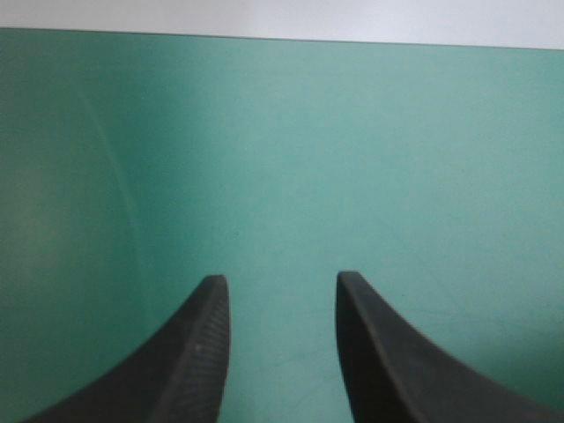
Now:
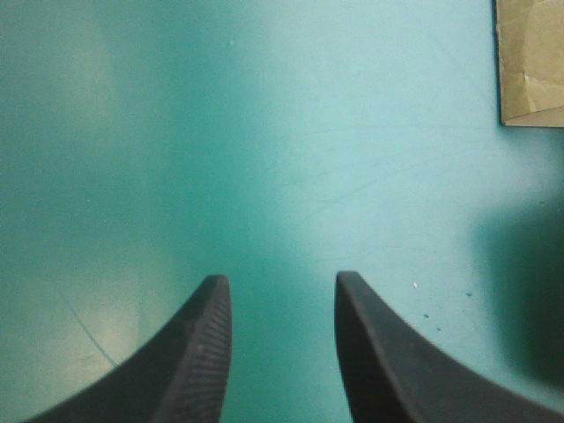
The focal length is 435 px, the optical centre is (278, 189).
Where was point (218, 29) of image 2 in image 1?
[240, 225]
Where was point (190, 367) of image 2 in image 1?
on the gripper
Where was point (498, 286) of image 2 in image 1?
out of view
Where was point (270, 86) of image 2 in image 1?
[282, 274]
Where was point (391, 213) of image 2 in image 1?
hidden
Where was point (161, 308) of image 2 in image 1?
out of view
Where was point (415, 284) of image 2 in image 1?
out of view
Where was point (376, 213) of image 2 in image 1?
hidden
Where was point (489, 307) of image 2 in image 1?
out of view
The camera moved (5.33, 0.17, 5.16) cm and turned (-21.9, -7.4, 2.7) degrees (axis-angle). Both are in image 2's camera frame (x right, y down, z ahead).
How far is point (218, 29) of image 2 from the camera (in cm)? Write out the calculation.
In image 1: (240, 225)
Lens distortion: small
With the camera's turn undone = (240, 225) rotated by (21.9, 7.4, -2.7) degrees = (294, 55)
Shift in x = 294 - 218 = 76 px
Pixels from centre = 294 - 278 = 16 px
Depth = (focal length × move right - pixels from centre × move ahead) / shift = (435 × 5.33 - 16 × 5.16) / 76 = (2318.55 - 82.56) / 76 = 2235.99 / 76 = 29.4 cm
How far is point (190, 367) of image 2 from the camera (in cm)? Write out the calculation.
In image 1: it moves with the camera, so can't triangulate
Depth by eye ≈ 7.5 cm
